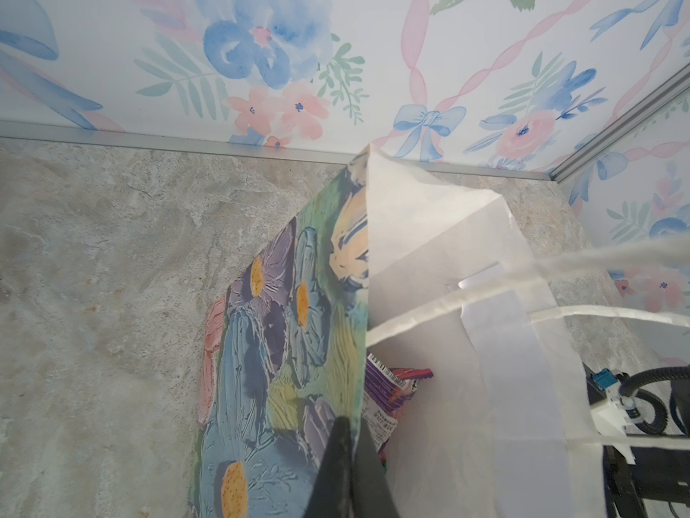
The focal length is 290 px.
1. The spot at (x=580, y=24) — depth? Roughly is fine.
It's roughly 44 centimetres from the lens.
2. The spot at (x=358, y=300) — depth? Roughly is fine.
It's roughly 9 centimetres from the lens.
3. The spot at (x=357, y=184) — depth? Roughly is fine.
It's roughly 11 centimetres from the lens.
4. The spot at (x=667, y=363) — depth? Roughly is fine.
It's roughly 61 centimetres from the lens.
